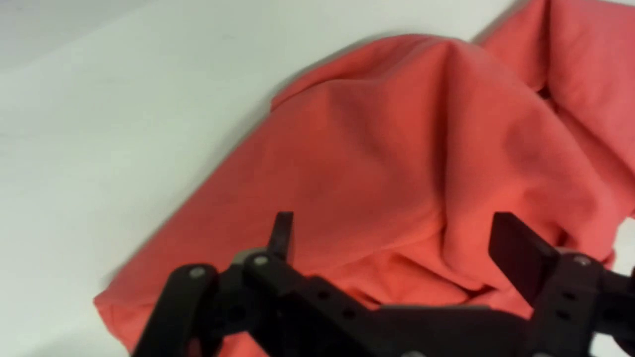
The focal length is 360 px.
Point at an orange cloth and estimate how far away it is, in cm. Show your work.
Pixel: (411, 140)
Edges: (355, 50), (377, 301)
Apparent size = √((377 − 355)² + (301 − 50)²) = 252 px
True size ≈ 14.7 cm
Distance = focal length × true size ÷ apparent size = 360 × 14.7 ÷ 252 = 21.0 cm
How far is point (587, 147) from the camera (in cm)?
20.6
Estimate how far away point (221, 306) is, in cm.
11.1
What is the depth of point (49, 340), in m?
0.23
